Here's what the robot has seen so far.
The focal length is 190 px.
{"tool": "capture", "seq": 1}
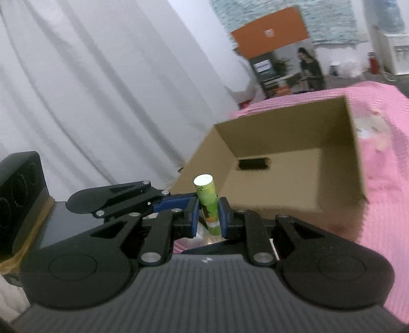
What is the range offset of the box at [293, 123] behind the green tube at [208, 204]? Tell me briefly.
The gap is 8.9 in.

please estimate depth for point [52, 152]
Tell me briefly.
That's 33.0 in.

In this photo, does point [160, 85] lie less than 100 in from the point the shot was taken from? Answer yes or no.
yes

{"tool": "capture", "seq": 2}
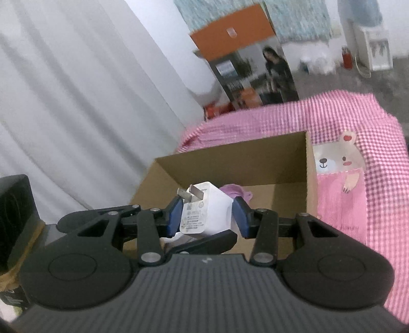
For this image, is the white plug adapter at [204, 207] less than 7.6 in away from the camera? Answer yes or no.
yes

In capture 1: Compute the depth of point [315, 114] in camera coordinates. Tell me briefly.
Around 12.7 in.

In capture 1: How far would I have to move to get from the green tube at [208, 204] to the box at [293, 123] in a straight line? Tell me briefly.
Approximately 12.0 in.

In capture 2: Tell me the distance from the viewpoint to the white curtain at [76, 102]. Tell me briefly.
Estimated at 38.3 in.

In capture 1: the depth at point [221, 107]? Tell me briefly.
Depth: 65.8 in.

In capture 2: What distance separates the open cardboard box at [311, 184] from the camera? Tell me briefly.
Somewhere near 7.8 in.

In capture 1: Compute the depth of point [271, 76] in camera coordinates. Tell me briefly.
Close to 44.6 in.

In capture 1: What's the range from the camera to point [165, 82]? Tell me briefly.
54.7 in from the camera.

